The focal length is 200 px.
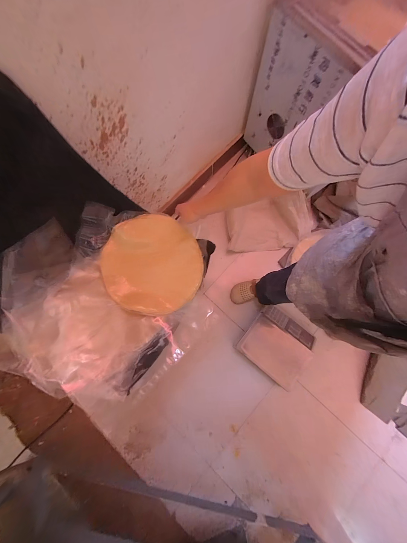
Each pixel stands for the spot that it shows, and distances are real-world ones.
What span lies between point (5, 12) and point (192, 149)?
737 millimetres

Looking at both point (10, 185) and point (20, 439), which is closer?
point (10, 185)

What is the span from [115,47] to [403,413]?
186.4 cm

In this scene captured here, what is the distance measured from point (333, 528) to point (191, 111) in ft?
6.391

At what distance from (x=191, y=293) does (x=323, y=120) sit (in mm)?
596

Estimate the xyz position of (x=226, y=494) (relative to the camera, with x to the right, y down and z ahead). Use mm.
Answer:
(113, 1078, 965)

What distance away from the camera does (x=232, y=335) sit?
1.110 meters

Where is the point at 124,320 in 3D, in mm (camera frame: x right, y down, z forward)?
(-279, 173, 706)

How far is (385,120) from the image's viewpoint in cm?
15.6

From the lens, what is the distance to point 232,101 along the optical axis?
0.996 meters

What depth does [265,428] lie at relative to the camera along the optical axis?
111.8 centimetres

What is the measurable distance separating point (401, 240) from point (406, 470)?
5.031 feet

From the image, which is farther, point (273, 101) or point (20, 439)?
point (20, 439)

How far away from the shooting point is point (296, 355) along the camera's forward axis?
3.296 ft

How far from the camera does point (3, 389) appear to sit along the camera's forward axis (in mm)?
1076

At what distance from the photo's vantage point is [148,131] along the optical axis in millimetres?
703

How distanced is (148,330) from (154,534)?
1003 millimetres

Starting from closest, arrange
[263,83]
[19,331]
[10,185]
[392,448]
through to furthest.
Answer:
[10,185], [19,331], [263,83], [392,448]

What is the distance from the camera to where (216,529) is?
898mm

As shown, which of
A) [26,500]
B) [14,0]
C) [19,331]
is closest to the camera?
[14,0]

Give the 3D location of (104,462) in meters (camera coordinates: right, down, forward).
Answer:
(-0.473, 0.916, 0.957)

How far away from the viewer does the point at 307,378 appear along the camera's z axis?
992 millimetres

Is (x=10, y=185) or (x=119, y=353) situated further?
(x=119, y=353)
